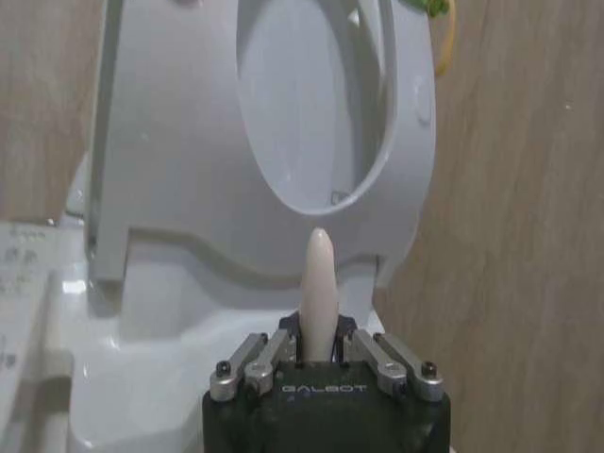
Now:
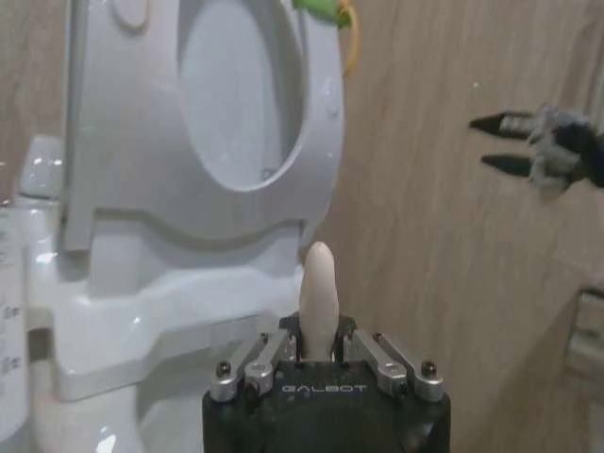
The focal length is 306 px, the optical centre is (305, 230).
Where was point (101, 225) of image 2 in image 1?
[138, 249]
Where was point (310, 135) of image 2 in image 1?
[395, 146]
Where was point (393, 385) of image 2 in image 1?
on the gripper
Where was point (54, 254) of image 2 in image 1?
[88, 283]
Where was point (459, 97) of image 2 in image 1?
[582, 105]
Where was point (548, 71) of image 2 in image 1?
out of view
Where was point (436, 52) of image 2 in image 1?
[545, 53]
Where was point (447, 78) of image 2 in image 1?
[563, 83]
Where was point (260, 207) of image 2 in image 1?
[330, 236]
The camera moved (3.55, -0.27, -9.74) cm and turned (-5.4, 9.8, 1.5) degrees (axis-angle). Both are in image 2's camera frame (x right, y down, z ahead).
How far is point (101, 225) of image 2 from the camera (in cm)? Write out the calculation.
In image 1: (138, 249)
Lens distortion: small
Without the rotation = (138, 249) rotated by (5.4, -9.8, -1.5) degrees = (63, 226)
Disparity in x = 63 - 101 = -38 px
Pixels from centre = 63 - 305 = -242 px
Depth = (focal length · move right - pixels from centre · move ahead) / disparity = (306 · 3.55 - (-242) · (-9.74)) / (-38) = (1086.3 - 2357.08) / (-38) = -1270.78 / (-38) = 33.4 cm
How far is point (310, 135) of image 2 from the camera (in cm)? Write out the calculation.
In image 1: (395, 146)
Lens distortion: small, but non-square pixels can throw off triangulation
Depth by eye ≈ 46.6 cm
